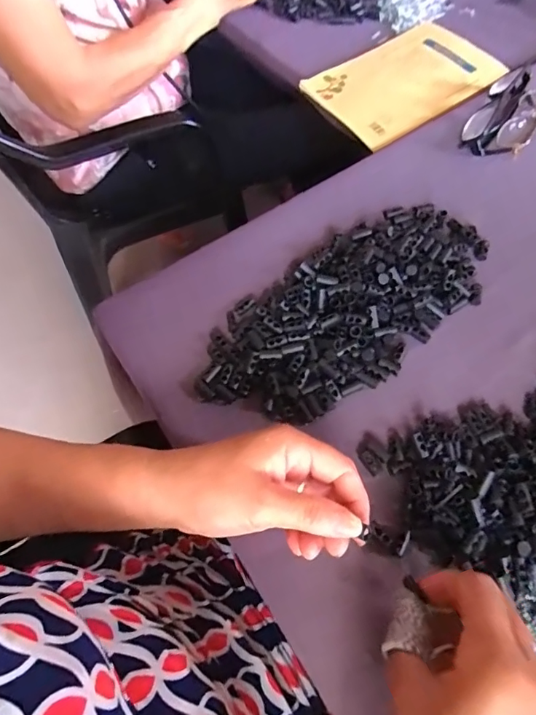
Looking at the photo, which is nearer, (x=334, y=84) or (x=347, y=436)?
(x=347, y=436)

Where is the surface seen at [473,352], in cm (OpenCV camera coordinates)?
(16.8, -0.4, 38.0)

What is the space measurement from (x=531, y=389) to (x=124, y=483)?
0.307 m

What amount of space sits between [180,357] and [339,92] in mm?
394

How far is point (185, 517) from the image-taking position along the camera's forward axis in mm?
260

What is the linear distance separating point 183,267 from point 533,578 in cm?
35.8

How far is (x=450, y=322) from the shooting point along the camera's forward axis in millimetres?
390

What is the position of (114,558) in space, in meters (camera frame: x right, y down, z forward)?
(-0.110, 0.145, 0.334)

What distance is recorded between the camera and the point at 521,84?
0.510 meters

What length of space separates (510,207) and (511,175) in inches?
1.68

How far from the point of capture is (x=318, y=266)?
39.7 centimetres

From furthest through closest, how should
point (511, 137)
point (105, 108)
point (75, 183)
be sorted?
point (75, 183) → point (105, 108) → point (511, 137)

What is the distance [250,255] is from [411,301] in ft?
0.487

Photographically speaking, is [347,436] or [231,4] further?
[231,4]

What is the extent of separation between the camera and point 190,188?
742 mm

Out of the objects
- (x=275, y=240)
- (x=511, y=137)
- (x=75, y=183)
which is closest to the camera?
(x=275, y=240)

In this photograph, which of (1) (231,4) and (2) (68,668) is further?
(1) (231,4)

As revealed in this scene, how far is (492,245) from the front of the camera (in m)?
0.432

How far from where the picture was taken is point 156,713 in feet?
0.750

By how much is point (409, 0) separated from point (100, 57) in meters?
0.435

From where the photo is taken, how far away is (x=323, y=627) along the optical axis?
0.984 ft

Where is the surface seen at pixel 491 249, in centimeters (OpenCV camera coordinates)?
(20.6, -10.0, 42.7)

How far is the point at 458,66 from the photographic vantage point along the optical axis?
56.5 centimetres
